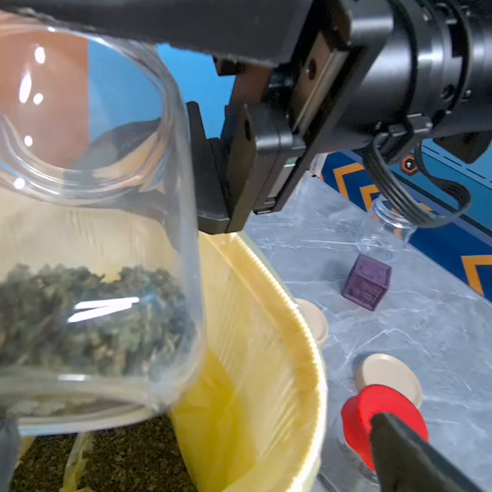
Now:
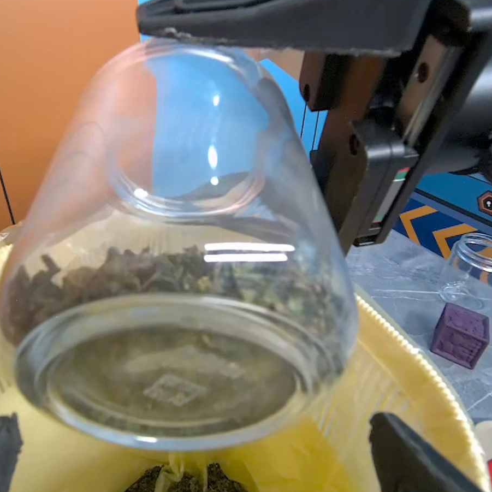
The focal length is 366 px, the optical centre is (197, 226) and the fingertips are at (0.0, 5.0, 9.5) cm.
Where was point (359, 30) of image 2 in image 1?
[235, 38]
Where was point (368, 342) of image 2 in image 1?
[261, 297]
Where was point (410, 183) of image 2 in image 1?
[300, 167]
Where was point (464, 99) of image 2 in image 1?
[352, 95]
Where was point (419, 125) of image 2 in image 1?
[309, 117]
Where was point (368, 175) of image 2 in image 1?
[257, 163]
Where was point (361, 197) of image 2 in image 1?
[253, 181]
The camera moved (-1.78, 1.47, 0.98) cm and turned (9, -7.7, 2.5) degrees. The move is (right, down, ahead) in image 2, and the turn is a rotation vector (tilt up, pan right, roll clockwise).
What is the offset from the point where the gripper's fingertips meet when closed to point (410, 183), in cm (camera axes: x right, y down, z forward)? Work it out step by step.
Same point in image 1: (300, 167)
Lens distortion: small
Corrected for the turn = (300, 167) rotated by (-9, 7.7, -2.5) degrees = (352, 218)
Disparity in x = 352 - 410 = -58 px
Pixels from centre = 352 - 197 = 155 px
Depth = (focal length * move right - pixels from centre * move ahead) / disparity = (366 * (-1.78) - 155 * 0.98) / (-58) = (-651.48 - 151.9) / (-58) = -803.38 / (-58) = 13.9 cm
Right of the camera = (x - centre x) * depth / focal length = (410 - 197) * 13.9 / 366 = 8.1 cm
Down from the camera = (y - centre y) * depth / focal length = (183 - 226) * 13.9 / 366 = -1.6 cm
Offset = (right, down, depth) - fingertips = (8.1, -1.6, 13.9) - (0.0, 5.0, 9.5) = (8.1, -6.6, 4.4) cm
Between the fingers? no
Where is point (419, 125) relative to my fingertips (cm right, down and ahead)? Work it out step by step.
Same point in image 1: (309, 117)
Lens distortion: small
Corrected for the turn = (309, 117) rotated by (-9, 7.7, -2.5) degrees = (357, 168)
Disparity in x = 357 - 419 = -62 px
Pixels from centre = 357 - 197 = 160 px
Depth = (focal length * move right - pixels from centre * move ahead) / disparity = (366 * (-1.78) - 160 * 0.98) / (-62) = (-651.48 - 156.8) / (-62) = -808.28 / (-62) = 13.0 cm
Right of the camera: about 7.9 cm
Down from the camera: about -3.4 cm
Offset = (right, down, depth) - fingertips = (7.9, -3.4, 13.0) - (0.0, 5.0, 9.5) = (7.9, -8.4, 3.5) cm
Between the fingers? no
